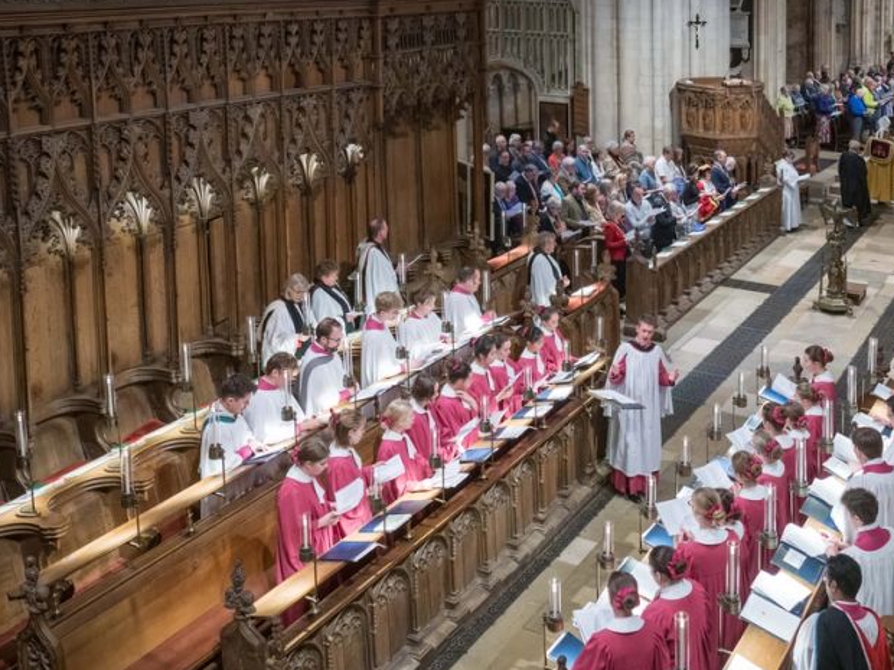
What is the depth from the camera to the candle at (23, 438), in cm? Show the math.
Edges: (19, 409), (26, 460)
Actual size across the line of sight ≈ 36.4 cm
Apparent size = √((26 − 19)² + (460 − 409)²) = 51 px
Focal length ≈ 1290 px
Distance from the camera = focal length × actual size / apparent size = 1290 × 36.4 / 51 = 920.7 cm
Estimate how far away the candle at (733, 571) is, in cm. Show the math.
Edges: (734, 540), (734, 598)
Actual size across the line of sight ≈ 34.4 cm
Apparent size = 598 − 540 = 58 px
Distance from the camera = focal length × actual size / apparent size = 1290 × 34.4 / 58 = 765.1 cm
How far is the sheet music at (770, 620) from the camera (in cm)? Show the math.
Edges: (744, 604), (796, 631)
Actual size across the line of sight ≈ 32.0 cm
Apparent size = √((796 − 744)² + (631 − 604)²) = 59 px
Distance from the camera = focal length × actual size / apparent size = 1290 × 32.0 / 59 = 699.7 cm
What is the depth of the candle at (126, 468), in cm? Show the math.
Edges: (122, 446), (129, 498)
Actual size across the line of sight ≈ 35.8 cm
Apparent size = √((129 − 122)² + (498 − 446)²) = 52 px
Distance from the camera = focal length × actual size / apparent size = 1290 × 35.8 / 52 = 888.1 cm
